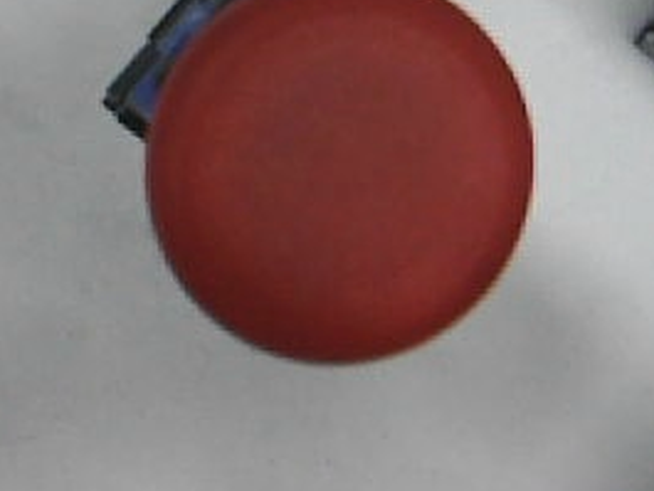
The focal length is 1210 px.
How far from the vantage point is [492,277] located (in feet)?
0.400

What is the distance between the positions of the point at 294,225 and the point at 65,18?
0.081 meters

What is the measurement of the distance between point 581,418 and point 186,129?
0.120m

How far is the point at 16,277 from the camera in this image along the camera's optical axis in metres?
0.188

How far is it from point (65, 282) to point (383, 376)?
5.4cm

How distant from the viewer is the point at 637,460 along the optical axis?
0.213m

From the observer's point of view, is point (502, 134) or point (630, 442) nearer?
point (502, 134)

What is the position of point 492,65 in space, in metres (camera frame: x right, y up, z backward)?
(0.016, 0.018, -0.117)

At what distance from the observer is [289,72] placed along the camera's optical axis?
0.368ft

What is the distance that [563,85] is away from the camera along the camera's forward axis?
19.6cm

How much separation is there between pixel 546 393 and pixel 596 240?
0.090 ft

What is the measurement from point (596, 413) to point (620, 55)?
0.061 metres

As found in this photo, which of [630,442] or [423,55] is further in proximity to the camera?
[630,442]

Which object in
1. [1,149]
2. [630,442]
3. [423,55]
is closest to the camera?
[423,55]

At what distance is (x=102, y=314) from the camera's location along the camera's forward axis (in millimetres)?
191

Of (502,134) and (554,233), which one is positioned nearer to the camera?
(502,134)

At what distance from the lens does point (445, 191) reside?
0.117 metres

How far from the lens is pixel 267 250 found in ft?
0.378

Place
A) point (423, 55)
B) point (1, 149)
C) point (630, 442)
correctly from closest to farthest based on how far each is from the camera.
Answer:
point (423, 55) → point (1, 149) → point (630, 442)

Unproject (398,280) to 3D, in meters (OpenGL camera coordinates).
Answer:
(0.007, -0.003, -0.118)

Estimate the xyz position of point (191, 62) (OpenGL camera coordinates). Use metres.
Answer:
(-0.013, 0.017, -0.113)

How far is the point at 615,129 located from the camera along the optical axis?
0.655 feet

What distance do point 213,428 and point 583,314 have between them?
65 mm
